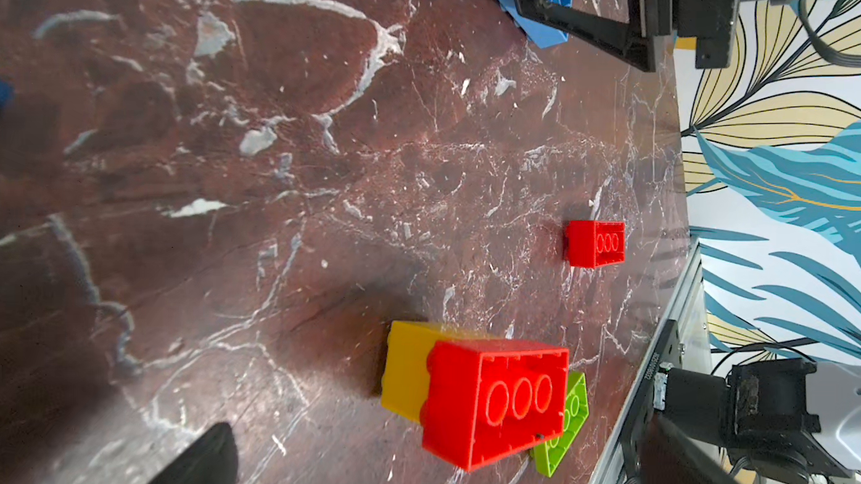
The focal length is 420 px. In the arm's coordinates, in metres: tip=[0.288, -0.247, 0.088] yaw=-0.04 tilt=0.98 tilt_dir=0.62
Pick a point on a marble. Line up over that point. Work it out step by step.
Marble: pixel (289, 153)
Going straight down, the gripper lands at: (278, 369)
Offset right in the image ≈ 0.001 m
Offset up in the image ≈ 0.070 m
Image right, in the arm's axes = (cos(yaw), sin(yaw)) = (cos(-0.04), sin(-0.04)) = (0.999, -0.040)
Image up, in the arm's axes = (-sin(yaw), cos(yaw)) = (0.040, 0.999)
Move = offset right × image right + offset up × image up = 0.001 × (0.999, -0.040) + 0.070 × (0.040, 0.999) = (0.004, 0.070) m
Target = tip + move = (0.288, -0.247) + (0.004, 0.070) = (0.292, -0.177) m
Distance to move = √(0.004² + 0.070²) = 0.070 m
Lined up before moving (within 0.02 m)? 0.070 ≥ 0.02, so no
